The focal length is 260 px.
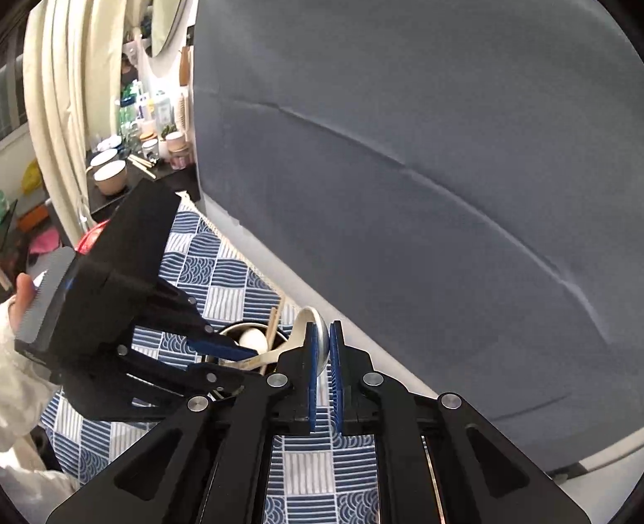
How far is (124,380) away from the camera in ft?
0.315

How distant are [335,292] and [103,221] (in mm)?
635

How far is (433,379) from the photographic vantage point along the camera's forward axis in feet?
1.228

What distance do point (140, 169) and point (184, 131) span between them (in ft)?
0.664

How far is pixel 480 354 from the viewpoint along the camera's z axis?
284mm

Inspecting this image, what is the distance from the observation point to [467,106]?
17.3 centimetres

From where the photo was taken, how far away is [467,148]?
19.5 centimetres

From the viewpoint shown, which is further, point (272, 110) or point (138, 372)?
point (272, 110)

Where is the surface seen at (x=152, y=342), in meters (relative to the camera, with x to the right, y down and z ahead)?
(-0.303, 0.144, 0.372)

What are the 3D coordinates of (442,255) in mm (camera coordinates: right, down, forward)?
(136, -8, 269)

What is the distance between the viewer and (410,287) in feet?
1.076

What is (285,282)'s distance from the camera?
1.708 ft

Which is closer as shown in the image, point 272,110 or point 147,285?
point 147,285

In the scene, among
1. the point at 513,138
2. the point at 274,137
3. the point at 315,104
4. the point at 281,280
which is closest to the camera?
the point at 513,138

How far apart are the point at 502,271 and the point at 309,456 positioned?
358 mm

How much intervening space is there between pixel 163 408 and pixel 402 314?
0.329 metres

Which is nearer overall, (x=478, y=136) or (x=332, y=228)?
(x=478, y=136)

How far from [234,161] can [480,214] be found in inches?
18.25

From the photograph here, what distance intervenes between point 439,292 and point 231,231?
0.508 meters

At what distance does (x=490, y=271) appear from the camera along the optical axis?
0.231 meters

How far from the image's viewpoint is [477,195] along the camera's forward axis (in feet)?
0.687

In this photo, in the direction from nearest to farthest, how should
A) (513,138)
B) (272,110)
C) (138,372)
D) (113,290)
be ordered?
(113,290) < (138,372) < (513,138) < (272,110)

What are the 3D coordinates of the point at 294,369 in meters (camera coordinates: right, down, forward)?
(-0.010, 0.039, 0.088)
